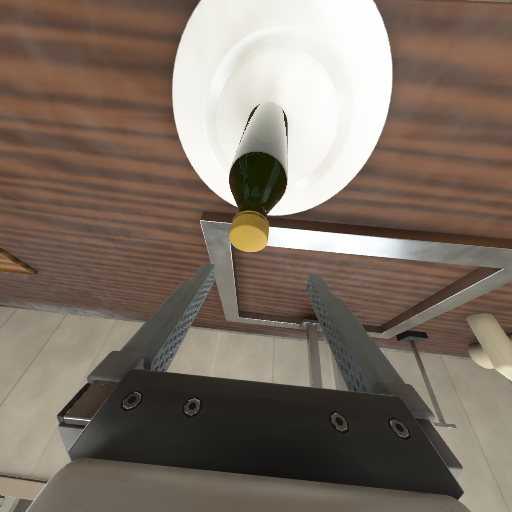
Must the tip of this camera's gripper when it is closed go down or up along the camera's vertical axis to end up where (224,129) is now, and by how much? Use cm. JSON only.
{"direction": "up", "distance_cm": 20.4}

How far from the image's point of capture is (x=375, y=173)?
12.26 inches

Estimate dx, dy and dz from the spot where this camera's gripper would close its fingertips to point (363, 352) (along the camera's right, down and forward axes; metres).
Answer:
(0.043, 0.023, -0.083)

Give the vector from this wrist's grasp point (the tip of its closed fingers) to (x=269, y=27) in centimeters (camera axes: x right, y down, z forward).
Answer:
(0.9, -25.1, 2.6)

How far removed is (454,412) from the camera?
0.82 meters

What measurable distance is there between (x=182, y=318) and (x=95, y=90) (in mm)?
356

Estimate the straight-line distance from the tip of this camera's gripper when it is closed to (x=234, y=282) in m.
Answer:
0.42

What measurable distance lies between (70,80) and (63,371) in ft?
3.82

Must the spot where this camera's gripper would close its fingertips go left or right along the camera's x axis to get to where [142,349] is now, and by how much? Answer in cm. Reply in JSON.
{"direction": "left", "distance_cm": 4.8}

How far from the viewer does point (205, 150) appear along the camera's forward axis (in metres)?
0.29

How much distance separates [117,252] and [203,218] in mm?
356

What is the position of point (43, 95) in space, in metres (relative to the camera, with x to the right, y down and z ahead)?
(-0.303, -0.229, 0.272)

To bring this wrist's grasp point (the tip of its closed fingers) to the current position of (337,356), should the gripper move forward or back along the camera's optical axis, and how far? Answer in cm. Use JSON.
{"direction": "back", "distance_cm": 7.0}

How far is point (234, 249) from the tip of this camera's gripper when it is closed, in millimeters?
343

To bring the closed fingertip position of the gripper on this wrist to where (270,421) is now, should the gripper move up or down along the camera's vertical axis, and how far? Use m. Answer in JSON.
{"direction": "down", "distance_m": 0.021}

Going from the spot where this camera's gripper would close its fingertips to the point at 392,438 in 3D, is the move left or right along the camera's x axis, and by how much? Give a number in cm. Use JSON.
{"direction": "right", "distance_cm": 2.8}

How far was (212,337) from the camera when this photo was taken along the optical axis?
98.1 cm

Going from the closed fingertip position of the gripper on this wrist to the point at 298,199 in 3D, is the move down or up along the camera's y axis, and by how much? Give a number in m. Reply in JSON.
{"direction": "up", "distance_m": 0.121}

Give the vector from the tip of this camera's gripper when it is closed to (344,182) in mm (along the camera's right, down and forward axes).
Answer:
(139, -139, 143)

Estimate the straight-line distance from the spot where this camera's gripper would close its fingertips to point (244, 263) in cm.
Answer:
38.3
